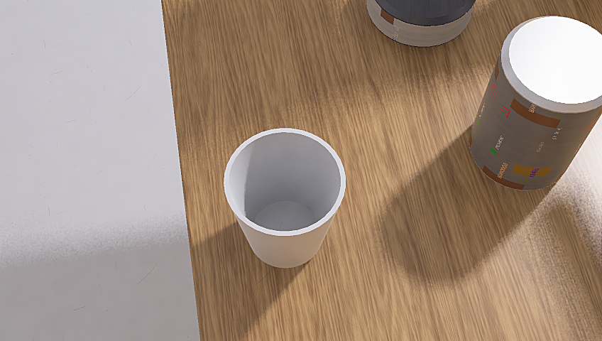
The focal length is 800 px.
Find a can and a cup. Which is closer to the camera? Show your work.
Can: at (539, 103), depth ~ 48.2 cm
Cup: at (285, 193), depth ~ 55.6 cm
Compare the depths: 48.2 < 55.6
Answer: can
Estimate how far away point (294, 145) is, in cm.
51.3
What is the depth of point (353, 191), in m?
0.572
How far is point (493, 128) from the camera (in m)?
0.533
